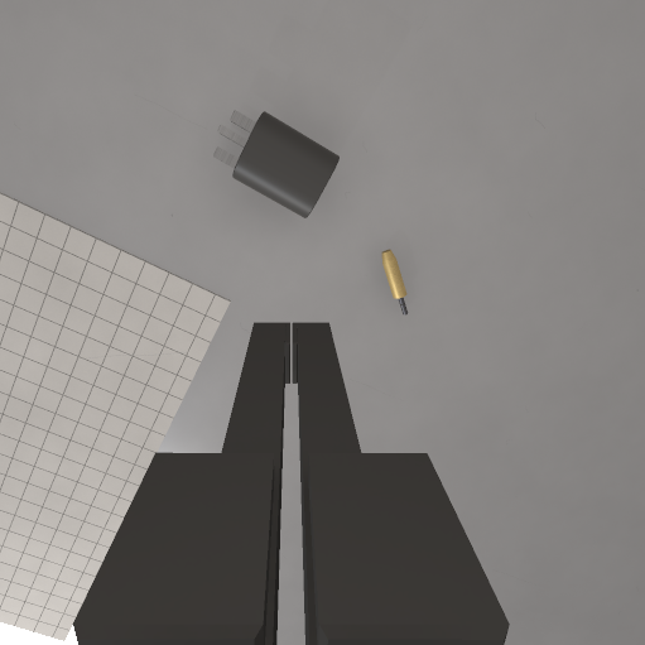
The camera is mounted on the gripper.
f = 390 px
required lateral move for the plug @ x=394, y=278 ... Right
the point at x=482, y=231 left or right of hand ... Right
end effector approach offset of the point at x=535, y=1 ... 122 millimetres
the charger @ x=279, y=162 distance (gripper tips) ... 97 millimetres
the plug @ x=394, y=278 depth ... 251 millimetres
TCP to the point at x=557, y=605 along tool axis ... 100 millimetres
